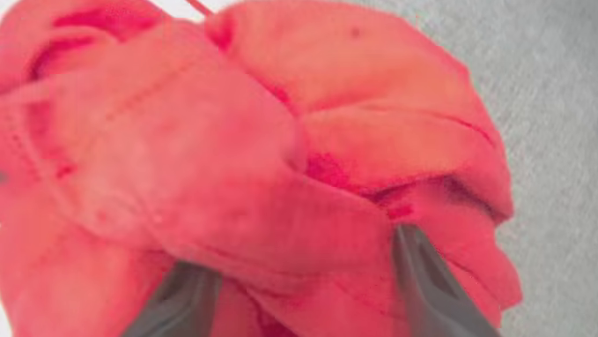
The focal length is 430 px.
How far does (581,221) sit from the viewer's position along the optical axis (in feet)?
0.609

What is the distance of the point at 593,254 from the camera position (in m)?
0.180

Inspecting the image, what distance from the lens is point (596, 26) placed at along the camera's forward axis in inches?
9.30

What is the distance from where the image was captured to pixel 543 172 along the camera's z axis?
0.193 meters

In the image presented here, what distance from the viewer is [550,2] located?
0.783 ft

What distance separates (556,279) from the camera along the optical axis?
17.3cm

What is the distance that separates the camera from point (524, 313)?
0.165 m

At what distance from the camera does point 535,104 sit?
0.681 ft
